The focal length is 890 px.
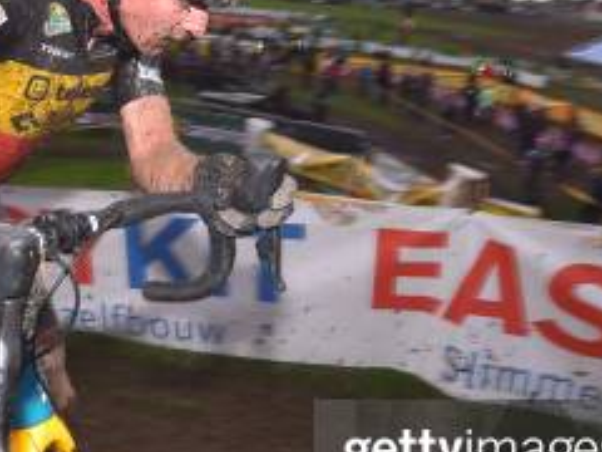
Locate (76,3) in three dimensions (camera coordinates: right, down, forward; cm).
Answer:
(-67, -65, 263)

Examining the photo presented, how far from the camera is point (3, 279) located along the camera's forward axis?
153cm

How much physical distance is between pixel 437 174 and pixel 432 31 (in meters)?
30.1

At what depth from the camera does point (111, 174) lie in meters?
15.6

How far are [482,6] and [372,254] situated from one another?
222 feet

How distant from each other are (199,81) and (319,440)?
75.4 feet

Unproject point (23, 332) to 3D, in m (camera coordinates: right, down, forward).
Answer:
(-0.54, 0.21, 1.68)

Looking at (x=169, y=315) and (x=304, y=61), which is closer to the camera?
(x=169, y=315)

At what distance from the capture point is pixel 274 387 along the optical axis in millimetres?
6986

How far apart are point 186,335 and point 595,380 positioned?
3.22 meters

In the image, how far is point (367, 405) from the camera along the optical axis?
270 inches

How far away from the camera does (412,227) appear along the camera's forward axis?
739 cm

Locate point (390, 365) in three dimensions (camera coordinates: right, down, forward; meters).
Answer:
(0.72, 1.17, 7.53)

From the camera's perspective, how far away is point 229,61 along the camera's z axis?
3371 centimetres

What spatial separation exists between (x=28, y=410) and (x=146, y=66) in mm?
1648

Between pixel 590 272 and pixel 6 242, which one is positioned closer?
pixel 6 242

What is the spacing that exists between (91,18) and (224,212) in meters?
0.92

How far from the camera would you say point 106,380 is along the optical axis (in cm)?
662

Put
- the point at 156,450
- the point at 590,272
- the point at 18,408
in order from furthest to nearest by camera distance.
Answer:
the point at 590,272 > the point at 156,450 > the point at 18,408

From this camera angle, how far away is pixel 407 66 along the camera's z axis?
30661 mm

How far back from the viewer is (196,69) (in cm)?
2817

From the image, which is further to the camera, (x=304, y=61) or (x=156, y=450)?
(x=304, y=61)

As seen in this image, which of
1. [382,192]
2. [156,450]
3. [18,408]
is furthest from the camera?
[382,192]
